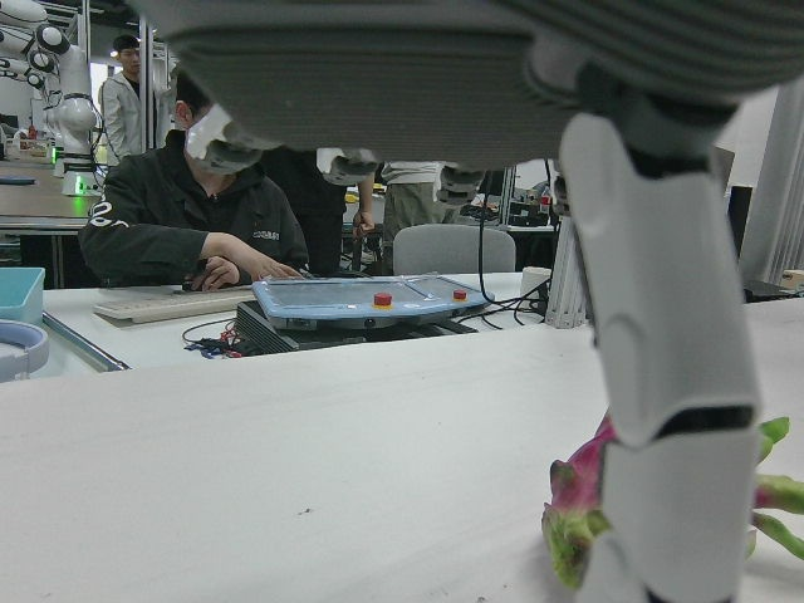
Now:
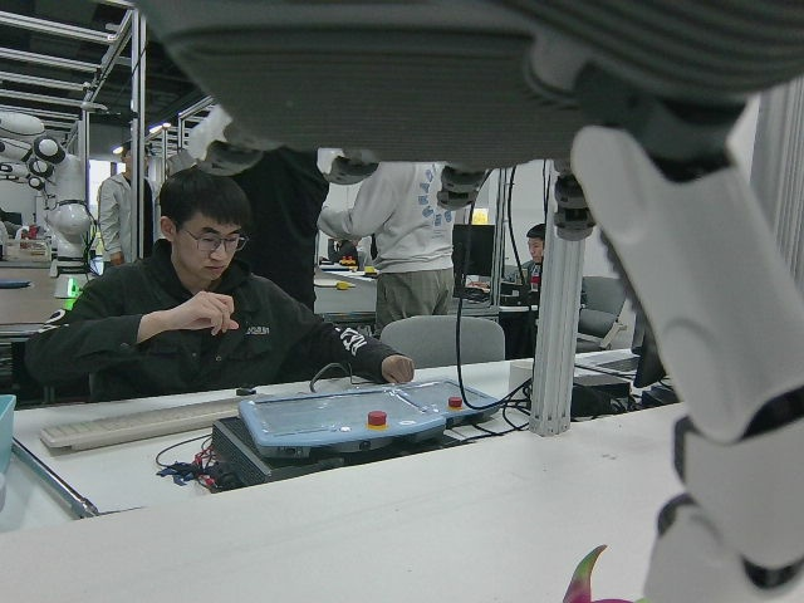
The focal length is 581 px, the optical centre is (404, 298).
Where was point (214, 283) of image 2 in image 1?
[228, 179]
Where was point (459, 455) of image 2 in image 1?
[479, 340]
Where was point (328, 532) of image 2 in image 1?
[360, 390]
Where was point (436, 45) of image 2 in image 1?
on the gripper
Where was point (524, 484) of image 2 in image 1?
[542, 364]
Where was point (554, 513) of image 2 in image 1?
[571, 387]
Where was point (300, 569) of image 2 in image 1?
[338, 417]
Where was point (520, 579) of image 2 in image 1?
[542, 434]
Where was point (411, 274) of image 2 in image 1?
[421, 185]
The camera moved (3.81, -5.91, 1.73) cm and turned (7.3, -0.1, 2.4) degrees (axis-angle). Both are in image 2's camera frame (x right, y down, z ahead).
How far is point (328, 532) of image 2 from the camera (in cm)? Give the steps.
Same point in image 1: (360, 390)
Lens distortion: small
Corrected for the turn = (360, 390) rotated by (-7.3, 0.1, -2.4) degrees = (365, 470)
Disparity in y = 470 - 532 = -62 px
Pixels from centre = 470 - 298 = 172 px
Depth = (focal length · move down - pixels from centre · move ahead) / disparity = (581 · (-5.91) - 172 · 1.73) / (-62) = (-3433.71 - 297.56) / (-62) = -3731.27 / (-62) = 60.2 cm
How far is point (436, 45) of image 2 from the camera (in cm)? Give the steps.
Same point in image 1: it moves with the camera, so can't triangulate
Depth ≈ 7.4 cm
